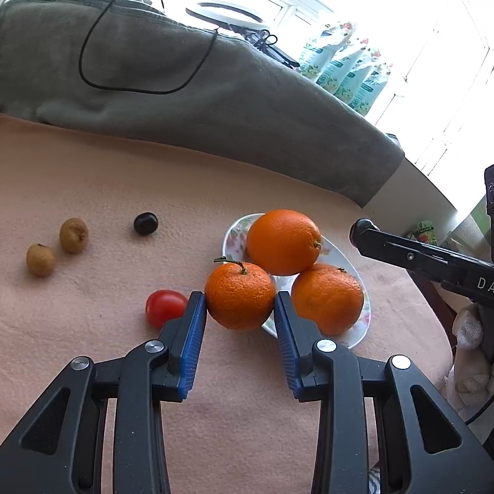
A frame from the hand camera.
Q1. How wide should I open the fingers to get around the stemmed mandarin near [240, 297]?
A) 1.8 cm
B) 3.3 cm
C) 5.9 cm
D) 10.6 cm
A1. B

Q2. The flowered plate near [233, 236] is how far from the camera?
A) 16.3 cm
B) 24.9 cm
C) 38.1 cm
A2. B

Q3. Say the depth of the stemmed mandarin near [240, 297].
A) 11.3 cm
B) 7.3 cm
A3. A

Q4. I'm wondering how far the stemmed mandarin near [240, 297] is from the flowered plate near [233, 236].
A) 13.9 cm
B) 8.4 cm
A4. A

